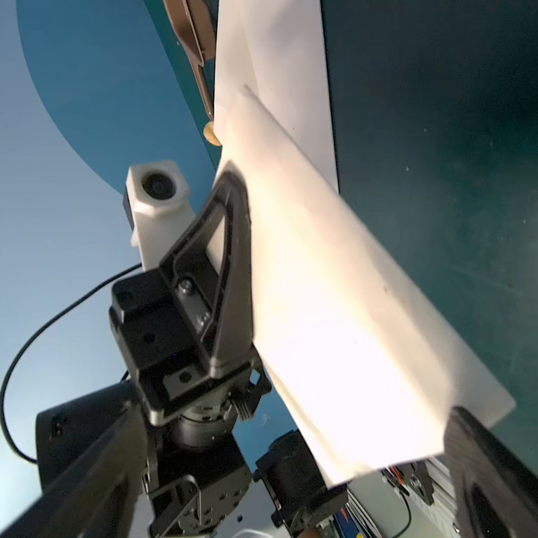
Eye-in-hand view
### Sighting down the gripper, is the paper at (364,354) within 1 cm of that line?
no

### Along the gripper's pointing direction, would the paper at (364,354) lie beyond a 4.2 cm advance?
no

